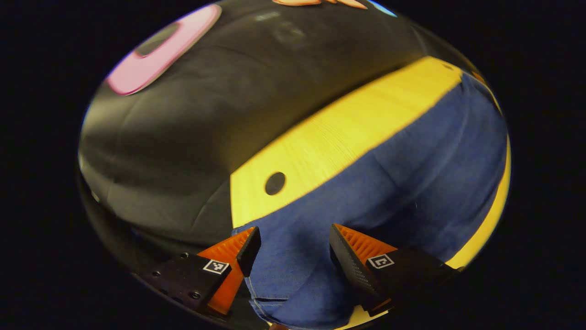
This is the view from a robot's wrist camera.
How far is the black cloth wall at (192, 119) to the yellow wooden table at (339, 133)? approximately 0.319 m
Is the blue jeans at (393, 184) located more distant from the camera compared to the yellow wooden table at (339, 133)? no
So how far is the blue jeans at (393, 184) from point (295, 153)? approximately 0.224 m
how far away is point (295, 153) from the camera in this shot approximately 0.337 m
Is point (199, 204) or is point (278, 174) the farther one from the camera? point (199, 204)
